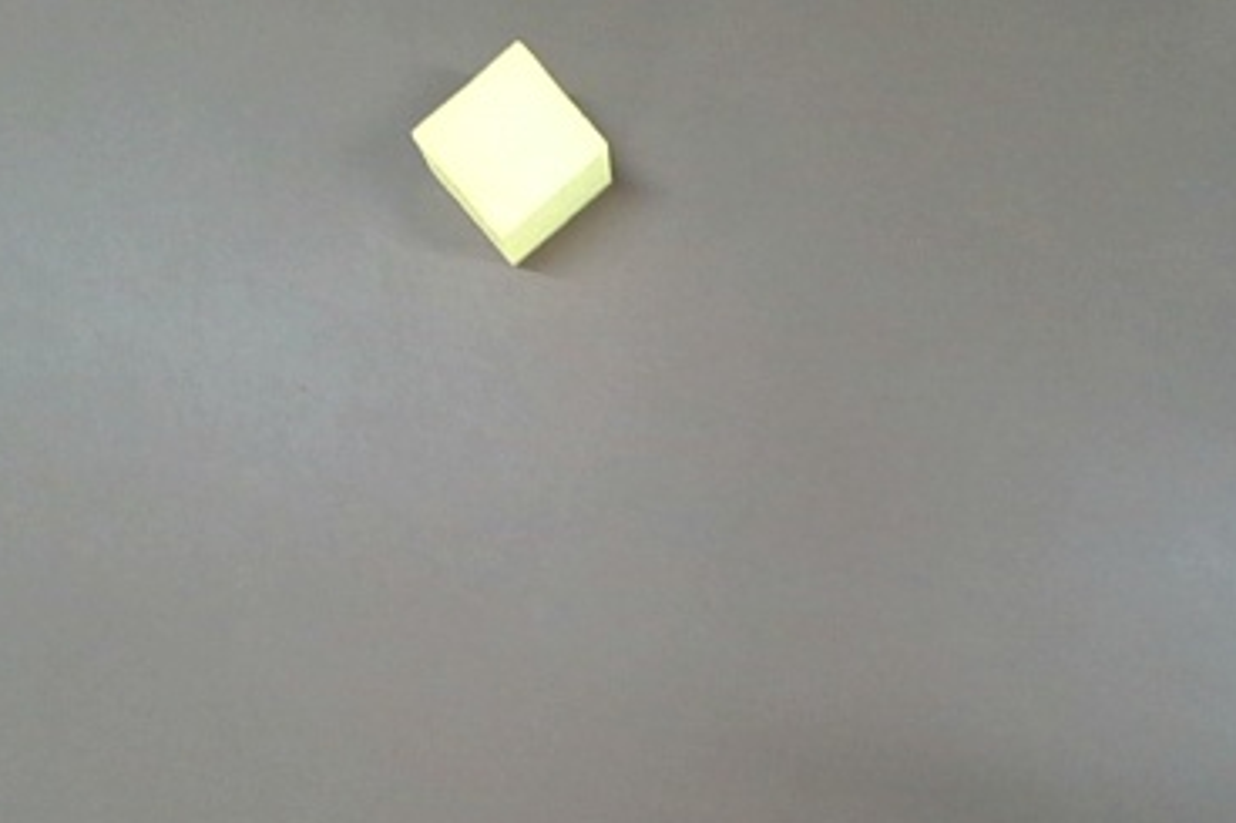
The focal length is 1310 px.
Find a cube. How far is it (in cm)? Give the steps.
Position in the image: (522, 159)
Edges: (460, 88), (572, 218)
Apparent size = √((572 - 460)² + (218 - 88)²) = 172 px
Actual size ≈ 7.3 cm
Depth = focal length × actual size / apparent size = 1310 × 7.3 / 172 = 55.6 cm
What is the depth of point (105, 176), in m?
0.630
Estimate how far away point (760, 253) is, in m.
0.626
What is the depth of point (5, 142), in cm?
63.0
